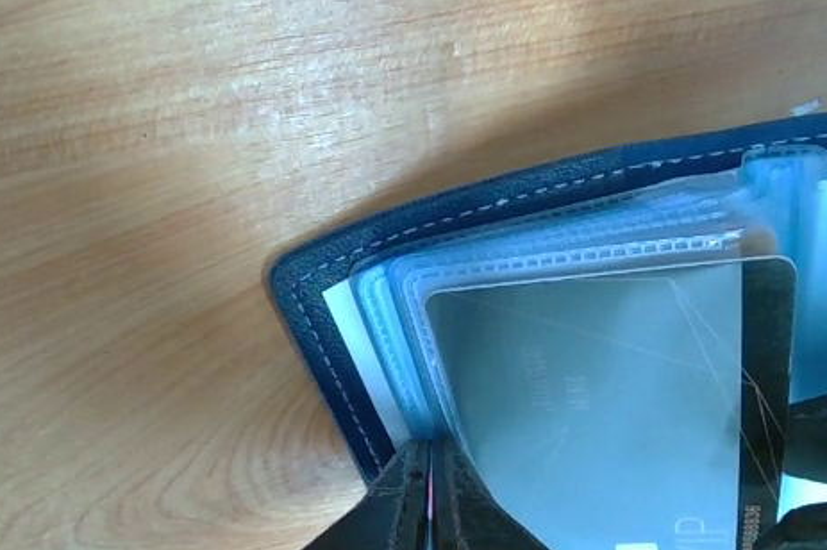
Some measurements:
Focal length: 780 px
Tell me the gap between the fingertips and the grey credit card.
The grey credit card sits 0.038 m from the gripper's fingertips.
